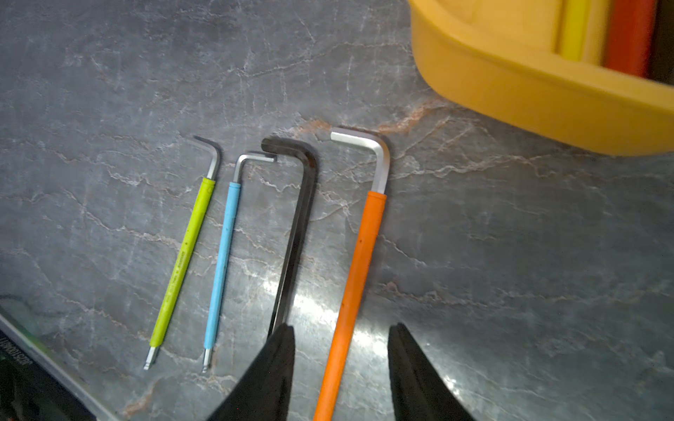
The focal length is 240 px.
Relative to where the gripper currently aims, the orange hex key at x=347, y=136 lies 0.5 centimetres to the right and 5.9 centimetres up.
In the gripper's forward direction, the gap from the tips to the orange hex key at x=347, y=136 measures 8.4 centimetres.
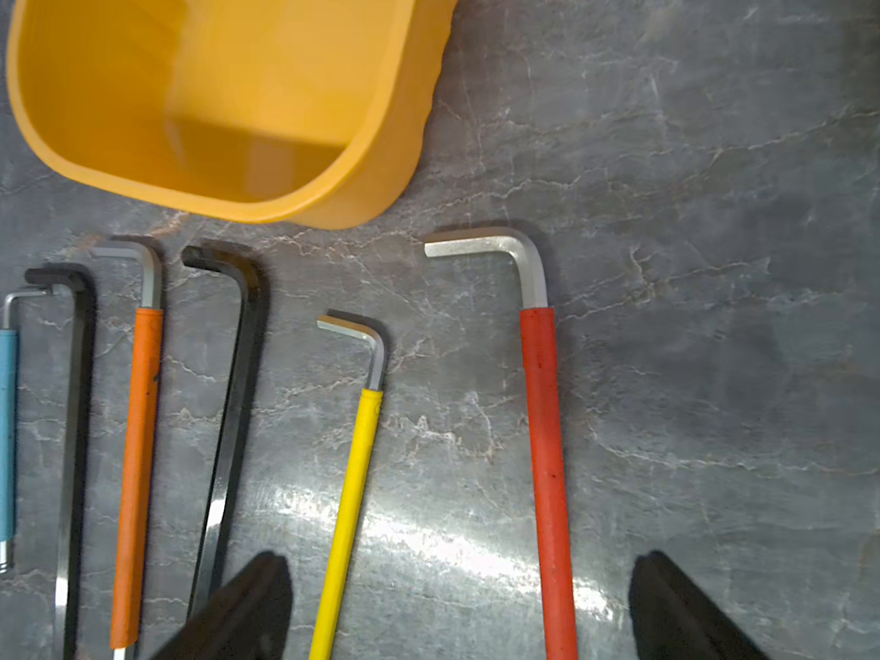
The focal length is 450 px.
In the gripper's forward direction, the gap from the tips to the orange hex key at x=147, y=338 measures 13.5 centimetres.
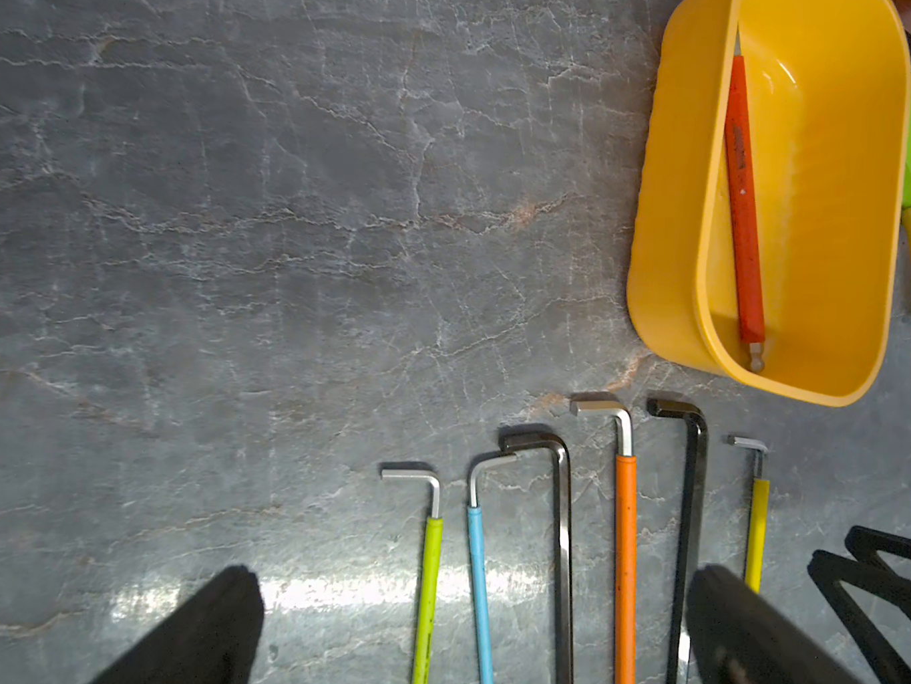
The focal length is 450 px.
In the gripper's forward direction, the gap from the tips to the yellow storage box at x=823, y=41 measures 29.1 centimetres.
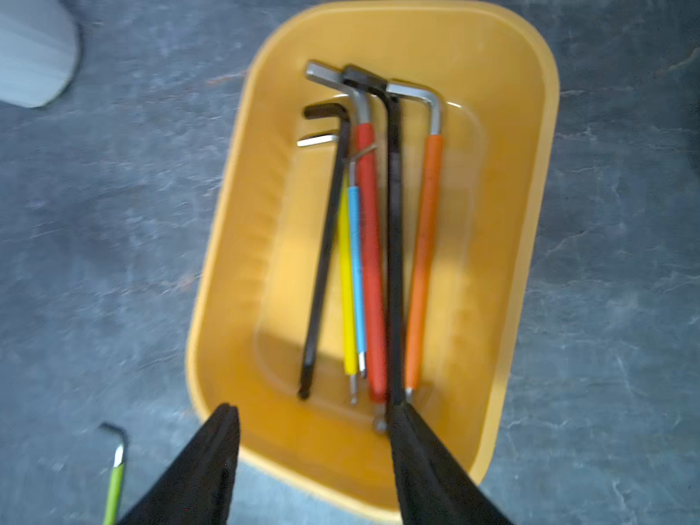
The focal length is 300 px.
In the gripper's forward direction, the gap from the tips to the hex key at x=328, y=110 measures 17.0 centimetres.
